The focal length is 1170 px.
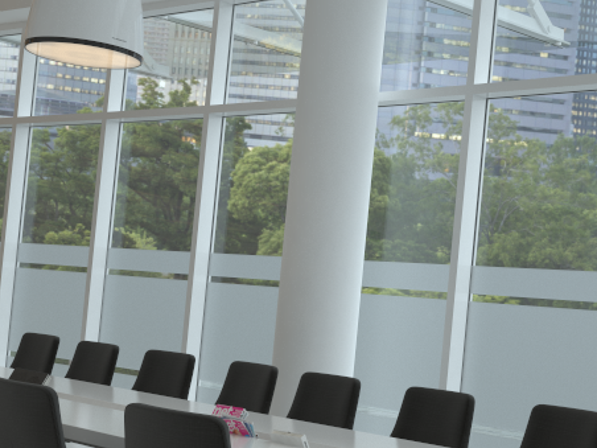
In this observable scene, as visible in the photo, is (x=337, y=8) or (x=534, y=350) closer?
(x=534, y=350)

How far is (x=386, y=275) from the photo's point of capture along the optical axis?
974 cm

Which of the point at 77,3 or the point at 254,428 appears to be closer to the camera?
the point at 254,428

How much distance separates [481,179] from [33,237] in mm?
6115

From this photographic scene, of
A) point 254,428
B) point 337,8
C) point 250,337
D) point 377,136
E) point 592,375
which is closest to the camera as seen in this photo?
point 254,428

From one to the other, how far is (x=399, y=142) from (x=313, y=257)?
137 cm

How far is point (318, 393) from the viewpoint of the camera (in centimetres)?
686

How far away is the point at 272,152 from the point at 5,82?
14.9 ft

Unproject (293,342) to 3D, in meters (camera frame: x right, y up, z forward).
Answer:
(-0.03, -0.93, 9.13)

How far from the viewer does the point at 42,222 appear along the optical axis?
13.3m

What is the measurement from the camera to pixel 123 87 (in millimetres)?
12610

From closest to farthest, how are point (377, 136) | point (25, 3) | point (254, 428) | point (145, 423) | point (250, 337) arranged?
1. point (145, 423)
2. point (254, 428)
3. point (377, 136)
4. point (250, 337)
5. point (25, 3)

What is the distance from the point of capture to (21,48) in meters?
13.6

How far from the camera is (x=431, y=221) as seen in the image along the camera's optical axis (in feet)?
31.0

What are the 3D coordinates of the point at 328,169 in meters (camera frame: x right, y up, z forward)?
(0.24, 0.42, 9.18)

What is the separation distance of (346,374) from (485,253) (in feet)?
4.77

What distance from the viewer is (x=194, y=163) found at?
11.7 m

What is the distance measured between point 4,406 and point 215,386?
6.69 m

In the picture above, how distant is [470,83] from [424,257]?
4.71 ft

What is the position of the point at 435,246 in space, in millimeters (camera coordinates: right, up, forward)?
(1103, -181, 9395)

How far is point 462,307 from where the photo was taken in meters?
9.03

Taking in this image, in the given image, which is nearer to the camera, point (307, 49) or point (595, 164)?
point (595, 164)

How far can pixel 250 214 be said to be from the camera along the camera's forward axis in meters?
11.0
